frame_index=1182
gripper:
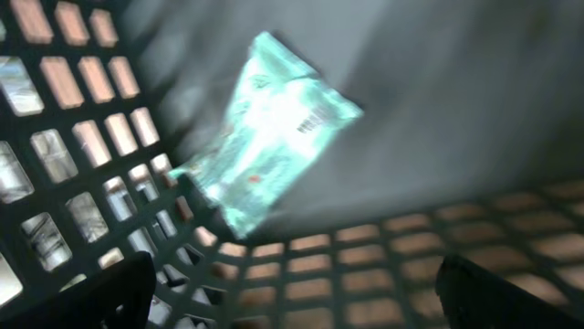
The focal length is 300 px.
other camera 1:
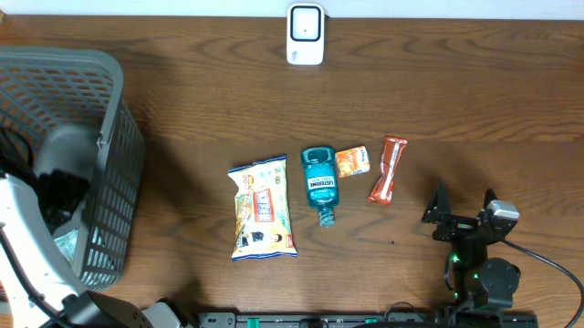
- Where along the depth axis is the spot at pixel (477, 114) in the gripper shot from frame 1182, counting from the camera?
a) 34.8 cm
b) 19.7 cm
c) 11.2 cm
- b
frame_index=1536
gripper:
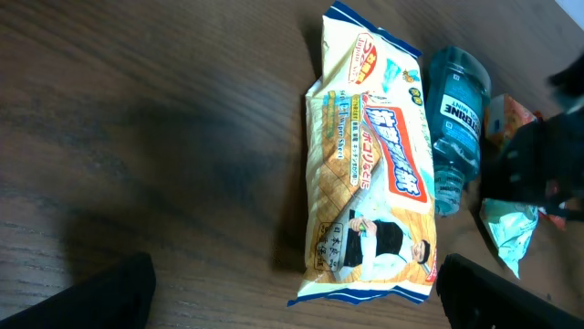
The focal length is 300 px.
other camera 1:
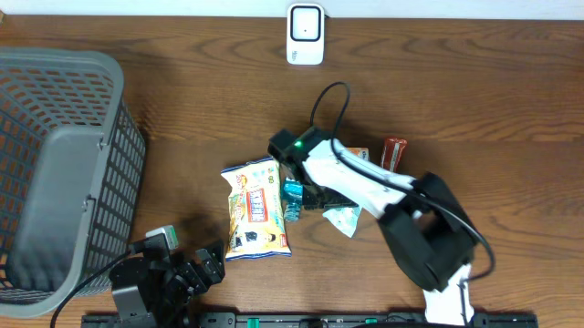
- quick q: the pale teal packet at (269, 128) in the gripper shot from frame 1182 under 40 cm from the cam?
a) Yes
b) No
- a
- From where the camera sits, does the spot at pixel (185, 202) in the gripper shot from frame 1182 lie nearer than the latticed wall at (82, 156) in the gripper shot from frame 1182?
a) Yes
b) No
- b
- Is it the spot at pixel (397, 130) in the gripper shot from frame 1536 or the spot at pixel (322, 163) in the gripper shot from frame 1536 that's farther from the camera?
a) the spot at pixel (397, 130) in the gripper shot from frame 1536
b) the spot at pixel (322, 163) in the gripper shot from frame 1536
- a
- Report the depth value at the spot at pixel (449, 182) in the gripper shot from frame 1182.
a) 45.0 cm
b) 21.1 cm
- b
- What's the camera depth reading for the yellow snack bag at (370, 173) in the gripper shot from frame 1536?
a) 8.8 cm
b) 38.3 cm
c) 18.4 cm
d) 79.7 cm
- c
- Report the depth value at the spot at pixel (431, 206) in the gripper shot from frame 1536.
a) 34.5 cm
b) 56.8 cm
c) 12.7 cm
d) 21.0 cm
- d
